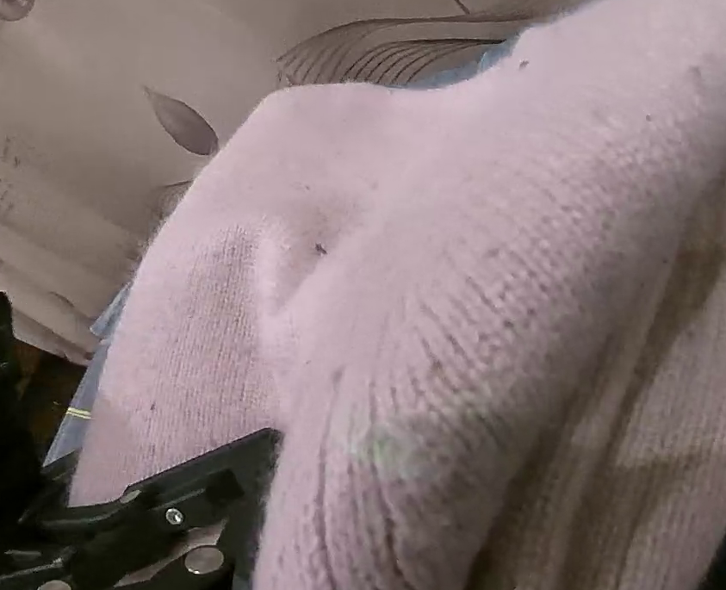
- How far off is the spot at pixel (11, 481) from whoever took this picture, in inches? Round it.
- 6 inches or so.
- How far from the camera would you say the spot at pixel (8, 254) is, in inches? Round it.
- It's 29 inches away.
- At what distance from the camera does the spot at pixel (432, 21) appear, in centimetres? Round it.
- Depth: 27 centimetres.
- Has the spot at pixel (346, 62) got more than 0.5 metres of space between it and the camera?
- No
